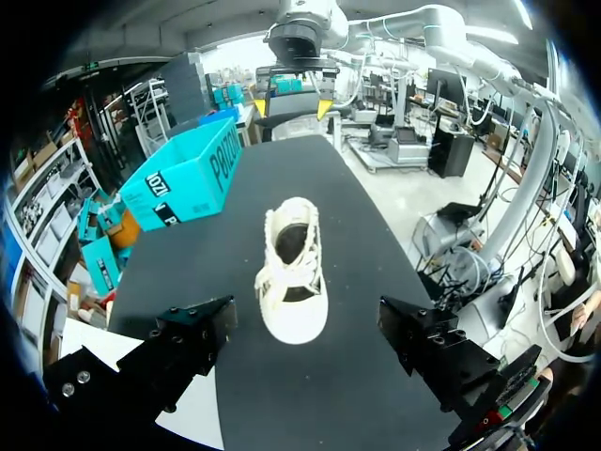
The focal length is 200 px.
**Width of the shoe near (293, 272) please. Tell me briefly.**
Around 8.9 cm across.

**Quick one: depth of the shoe near (293, 272)? Tell me briefly.**
24.6 cm, roughly.

